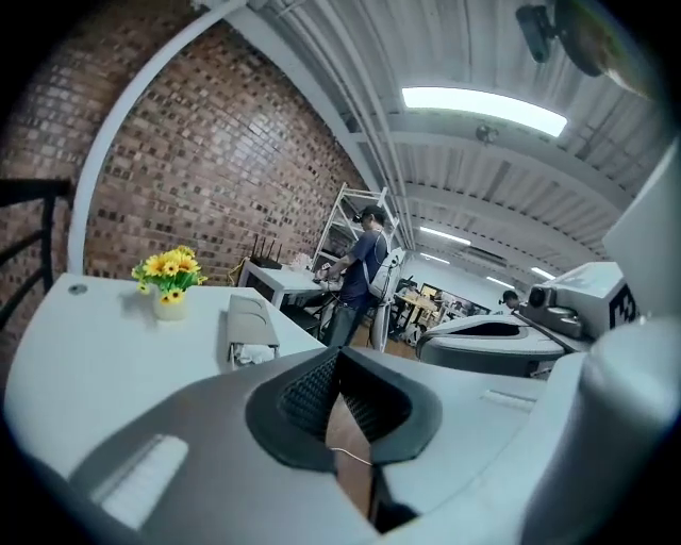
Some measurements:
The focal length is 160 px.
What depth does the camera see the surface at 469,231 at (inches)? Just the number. 145.0
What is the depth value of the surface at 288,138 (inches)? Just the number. 46.1
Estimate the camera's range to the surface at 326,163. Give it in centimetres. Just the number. 164.5
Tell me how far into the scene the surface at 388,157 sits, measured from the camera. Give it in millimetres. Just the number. 2084
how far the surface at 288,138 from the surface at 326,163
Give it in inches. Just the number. 22.2
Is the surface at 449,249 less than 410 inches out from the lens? yes
